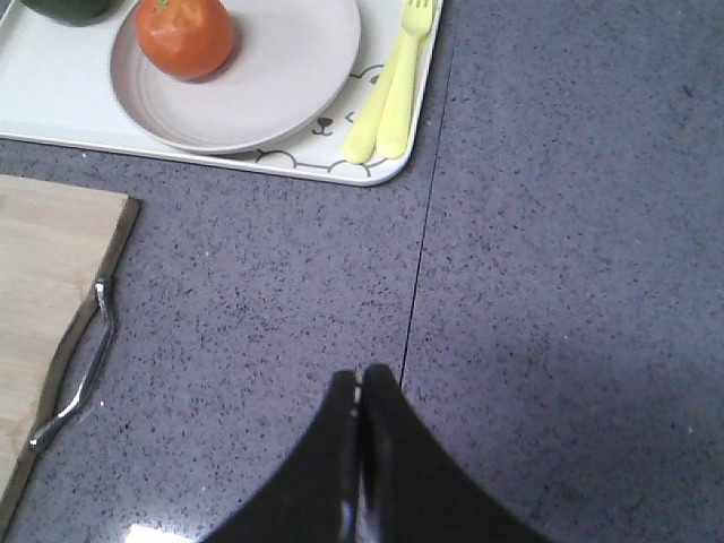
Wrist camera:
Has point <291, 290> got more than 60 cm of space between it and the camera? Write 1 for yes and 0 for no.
0
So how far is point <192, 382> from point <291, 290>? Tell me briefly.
My estimate is 8.6 cm.
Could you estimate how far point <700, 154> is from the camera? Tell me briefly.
Looks like 38.2 cm.
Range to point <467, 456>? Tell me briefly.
It's about 32.5 cm away.
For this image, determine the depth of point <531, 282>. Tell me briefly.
Maybe 36.1 cm.
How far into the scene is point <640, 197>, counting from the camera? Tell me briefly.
Around 37.5 cm.
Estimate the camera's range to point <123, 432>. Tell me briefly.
Roughly 35.2 cm from the viewpoint.
